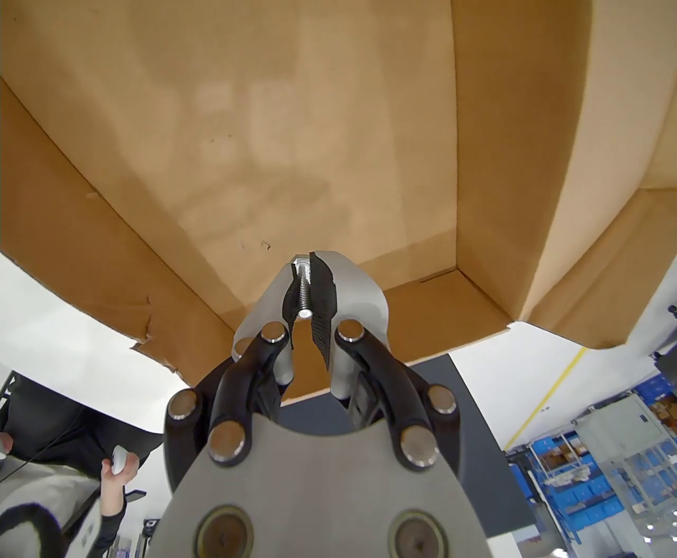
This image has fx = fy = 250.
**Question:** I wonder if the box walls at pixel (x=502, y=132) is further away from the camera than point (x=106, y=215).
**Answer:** No

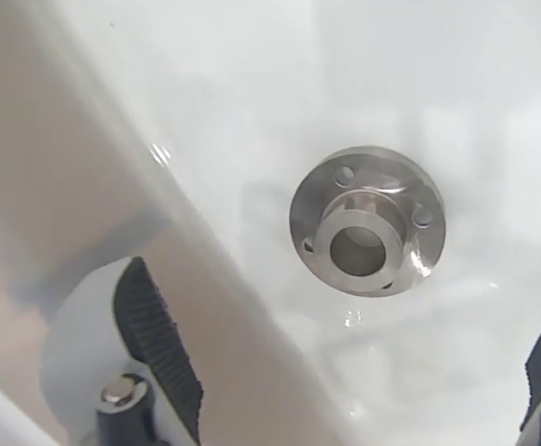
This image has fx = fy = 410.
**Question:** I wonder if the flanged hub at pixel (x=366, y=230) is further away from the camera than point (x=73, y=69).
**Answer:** No

